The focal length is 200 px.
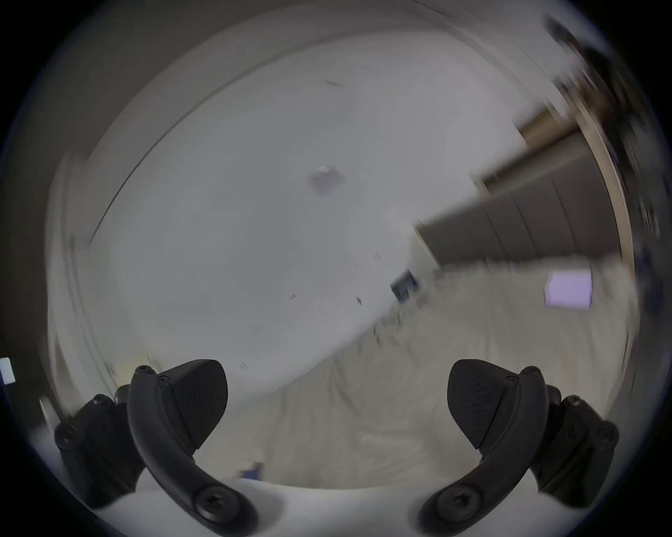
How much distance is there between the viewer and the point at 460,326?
0.59 meters

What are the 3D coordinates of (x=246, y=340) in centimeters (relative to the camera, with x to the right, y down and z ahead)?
(-63.4, 51.4, 126.9)

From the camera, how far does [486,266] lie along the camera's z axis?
0.71 m

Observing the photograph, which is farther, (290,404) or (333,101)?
(333,101)

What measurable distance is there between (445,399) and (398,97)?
218.3 cm

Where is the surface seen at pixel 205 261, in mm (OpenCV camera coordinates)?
(-964, -51, 1269)

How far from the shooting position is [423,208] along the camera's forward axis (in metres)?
1.33

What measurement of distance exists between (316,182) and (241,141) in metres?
0.77

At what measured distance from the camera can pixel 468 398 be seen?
0.06 meters

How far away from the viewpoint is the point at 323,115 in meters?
1.32

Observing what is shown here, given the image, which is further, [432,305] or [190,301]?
[190,301]

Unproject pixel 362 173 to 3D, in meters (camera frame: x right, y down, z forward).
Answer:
(0.191, -0.689, 1.322)

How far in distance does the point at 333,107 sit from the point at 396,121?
0.54 metres

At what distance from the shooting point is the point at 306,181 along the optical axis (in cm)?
130.7

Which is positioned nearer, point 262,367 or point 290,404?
point 290,404

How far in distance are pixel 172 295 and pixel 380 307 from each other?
5.354ft

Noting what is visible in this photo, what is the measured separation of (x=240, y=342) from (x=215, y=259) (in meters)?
0.63

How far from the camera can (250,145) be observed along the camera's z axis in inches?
50.79

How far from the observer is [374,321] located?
1220 mm

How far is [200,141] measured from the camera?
4.151ft

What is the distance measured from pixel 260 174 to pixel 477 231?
1406mm
